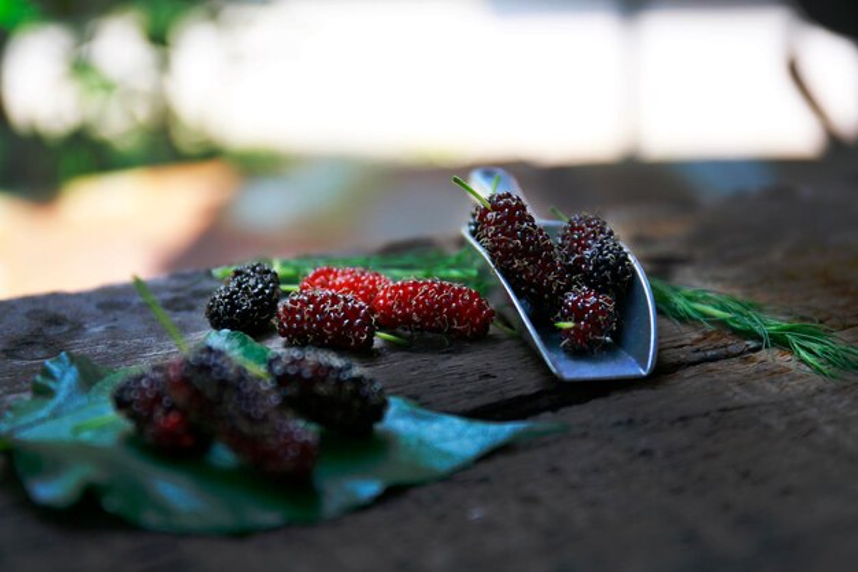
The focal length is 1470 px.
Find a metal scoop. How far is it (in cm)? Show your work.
Location: (547, 338)
Edge pixels: (470, 173), (640, 376)
Apparent span = √((640 - 470)² + (376 - 173)²) = 265 px
Real span ≈ 6.4 cm
Distance = focal length × real span / apparent span = 1470 × 6.4 / 265 = 35.5 cm
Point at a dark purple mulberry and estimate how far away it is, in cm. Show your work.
Location: (243, 413)
Edge pixels: (177, 360), (311, 469)
Apparent span = √((311 - 177)² + (469 - 360)²) = 173 px
Real span ≈ 3.4 cm
Distance = focal length × real span / apparent span = 1470 × 3.4 / 173 = 28.9 cm
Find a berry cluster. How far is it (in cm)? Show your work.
Location: (251, 406)
Edge pixels: (117, 406), (385, 406)
Apparent span = 385 - 117 = 268 px
Real span ≈ 5.4 cm
Distance = focal length × real span / apparent span = 1470 × 5.4 / 268 = 29.6 cm
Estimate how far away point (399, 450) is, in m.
0.304
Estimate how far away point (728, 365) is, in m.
0.354
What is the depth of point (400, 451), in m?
0.304
